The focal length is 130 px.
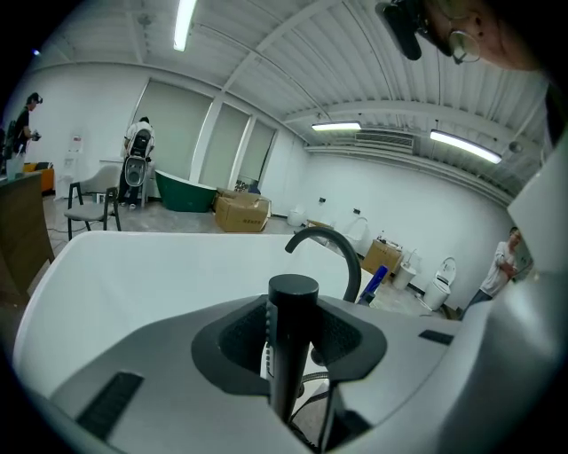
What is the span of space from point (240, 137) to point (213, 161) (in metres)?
0.93

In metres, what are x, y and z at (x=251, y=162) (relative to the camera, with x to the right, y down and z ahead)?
(-0.950, -1.837, 3.473)

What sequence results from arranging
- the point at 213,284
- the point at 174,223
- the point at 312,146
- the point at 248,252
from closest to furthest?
the point at 213,284 < the point at 248,252 < the point at 174,223 < the point at 312,146

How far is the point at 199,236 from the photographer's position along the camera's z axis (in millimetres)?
610

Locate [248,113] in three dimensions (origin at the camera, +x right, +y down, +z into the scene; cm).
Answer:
(-96.7, -294.6, 277.8)

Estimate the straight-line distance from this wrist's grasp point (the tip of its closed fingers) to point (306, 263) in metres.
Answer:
1.09

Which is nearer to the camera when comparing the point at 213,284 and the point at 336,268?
the point at 213,284

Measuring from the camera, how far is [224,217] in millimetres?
2081

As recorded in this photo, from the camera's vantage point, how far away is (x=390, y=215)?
2734mm

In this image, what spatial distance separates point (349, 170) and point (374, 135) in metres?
1.30

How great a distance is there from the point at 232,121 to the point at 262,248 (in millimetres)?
3502

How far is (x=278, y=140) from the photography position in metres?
3.54

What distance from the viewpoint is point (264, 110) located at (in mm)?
2677

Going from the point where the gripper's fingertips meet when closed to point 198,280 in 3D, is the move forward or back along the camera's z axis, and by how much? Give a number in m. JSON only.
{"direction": "forward", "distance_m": 0.516}

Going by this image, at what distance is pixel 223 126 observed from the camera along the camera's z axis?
261.7 cm

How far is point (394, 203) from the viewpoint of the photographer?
105.40 inches

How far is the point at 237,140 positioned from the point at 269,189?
64.64 inches

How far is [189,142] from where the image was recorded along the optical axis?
7.602 feet

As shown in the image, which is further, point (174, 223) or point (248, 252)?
point (174, 223)

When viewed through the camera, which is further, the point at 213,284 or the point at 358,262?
the point at 213,284

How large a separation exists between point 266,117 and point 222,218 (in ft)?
10.02

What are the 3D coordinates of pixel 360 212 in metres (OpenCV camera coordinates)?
(1.960, -0.429, 3.267)

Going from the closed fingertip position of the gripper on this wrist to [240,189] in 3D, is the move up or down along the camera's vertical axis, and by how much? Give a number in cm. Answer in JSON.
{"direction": "up", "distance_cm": 114.9}

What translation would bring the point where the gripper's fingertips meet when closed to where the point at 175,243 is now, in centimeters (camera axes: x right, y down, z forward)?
(-52.4, 1.6, 41.7)

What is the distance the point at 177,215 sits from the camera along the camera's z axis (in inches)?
80.14

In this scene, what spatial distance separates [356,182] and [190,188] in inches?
153.80

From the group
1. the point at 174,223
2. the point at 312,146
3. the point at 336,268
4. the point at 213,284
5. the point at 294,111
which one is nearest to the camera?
the point at 213,284
